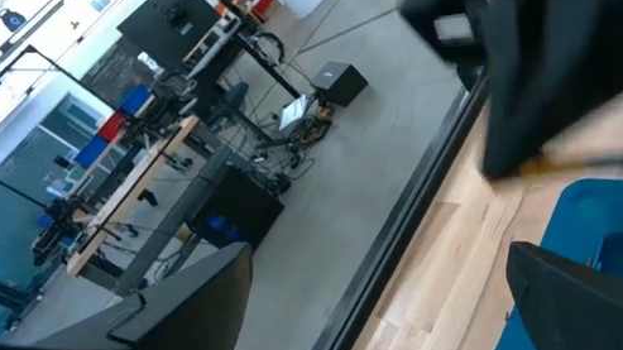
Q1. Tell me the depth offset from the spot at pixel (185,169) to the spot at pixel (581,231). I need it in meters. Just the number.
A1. -3.56

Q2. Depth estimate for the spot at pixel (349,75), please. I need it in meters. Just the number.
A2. 3.28

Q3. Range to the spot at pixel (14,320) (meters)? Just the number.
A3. 4.27

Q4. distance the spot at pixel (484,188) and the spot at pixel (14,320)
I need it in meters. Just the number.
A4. 5.14

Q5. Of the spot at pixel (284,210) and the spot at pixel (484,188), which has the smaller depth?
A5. spot at pixel (484,188)

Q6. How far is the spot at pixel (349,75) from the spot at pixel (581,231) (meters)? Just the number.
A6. 3.06

